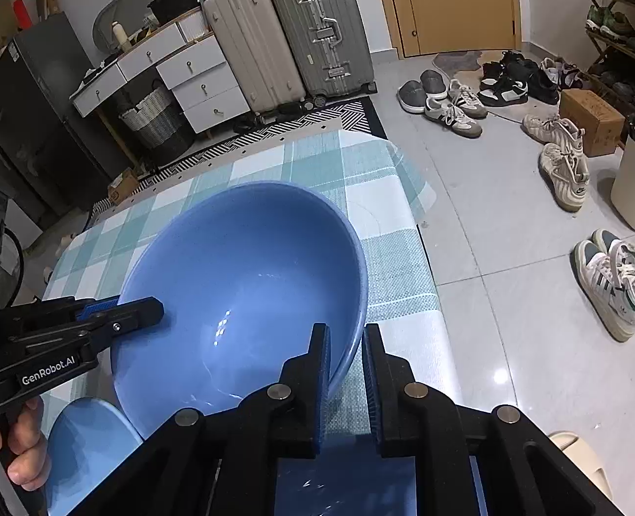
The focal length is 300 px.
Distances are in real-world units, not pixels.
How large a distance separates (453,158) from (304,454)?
116.3 centimetres

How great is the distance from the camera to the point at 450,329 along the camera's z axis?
0.686m

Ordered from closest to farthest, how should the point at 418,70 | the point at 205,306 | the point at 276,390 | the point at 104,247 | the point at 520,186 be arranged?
the point at 276,390 → the point at 205,306 → the point at 104,247 → the point at 520,186 → the point at 418,70

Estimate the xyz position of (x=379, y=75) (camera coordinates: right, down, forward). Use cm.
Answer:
(37.3, -117.3, 165.0)

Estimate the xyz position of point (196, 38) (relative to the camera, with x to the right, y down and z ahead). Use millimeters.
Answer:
(-678, -1161, 1194)

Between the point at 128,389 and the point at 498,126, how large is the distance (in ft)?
4.703

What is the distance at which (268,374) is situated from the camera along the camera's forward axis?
0.197 metres

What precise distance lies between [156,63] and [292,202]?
1754mm

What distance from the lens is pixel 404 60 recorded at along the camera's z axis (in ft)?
5.697

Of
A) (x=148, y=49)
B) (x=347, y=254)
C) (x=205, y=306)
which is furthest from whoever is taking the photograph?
(x=148, y=49)

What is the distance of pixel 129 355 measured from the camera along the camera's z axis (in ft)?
0.554

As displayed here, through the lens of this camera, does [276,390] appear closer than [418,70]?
Yes

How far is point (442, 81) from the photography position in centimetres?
127.5

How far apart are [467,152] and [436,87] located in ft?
1.643

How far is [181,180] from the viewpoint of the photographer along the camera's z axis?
1.551 meters

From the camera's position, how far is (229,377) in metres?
0.200

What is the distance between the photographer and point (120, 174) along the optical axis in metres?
1.848

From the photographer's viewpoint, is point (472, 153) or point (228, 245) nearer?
point (228, 245)

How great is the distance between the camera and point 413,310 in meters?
0.225

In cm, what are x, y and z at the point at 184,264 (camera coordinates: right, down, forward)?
(-10.3, 0.5, 21.7)

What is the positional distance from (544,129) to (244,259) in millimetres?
1260

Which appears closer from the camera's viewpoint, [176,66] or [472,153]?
[472,153]

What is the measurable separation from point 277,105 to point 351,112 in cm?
44.9
